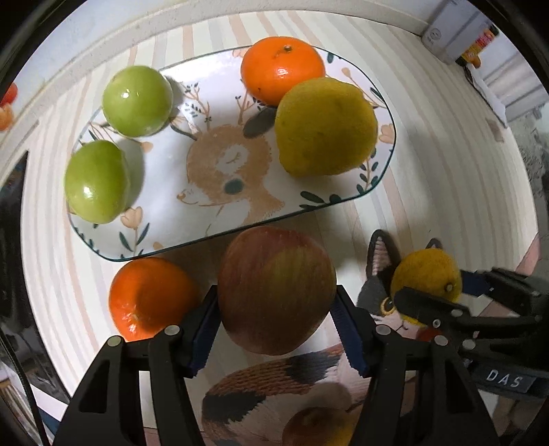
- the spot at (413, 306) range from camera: 10.6 cm
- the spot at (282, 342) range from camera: 8.9 cm
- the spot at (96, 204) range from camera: 9.4 cm
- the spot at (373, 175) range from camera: 12.9 cm
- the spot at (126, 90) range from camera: 8.5 cm
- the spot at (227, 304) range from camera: 8.7 cm
